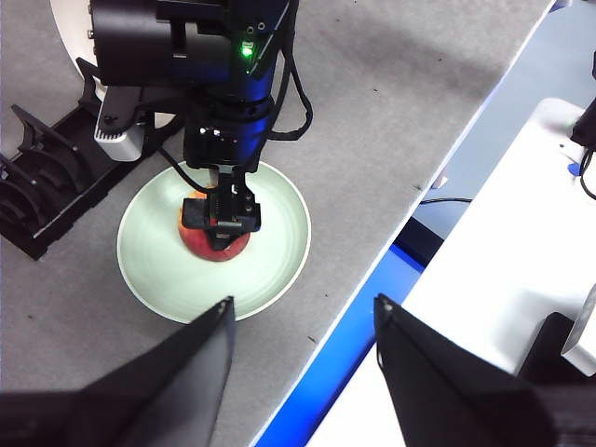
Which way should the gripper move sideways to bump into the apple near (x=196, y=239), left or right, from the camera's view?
left
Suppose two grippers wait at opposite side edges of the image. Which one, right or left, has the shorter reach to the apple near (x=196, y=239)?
left
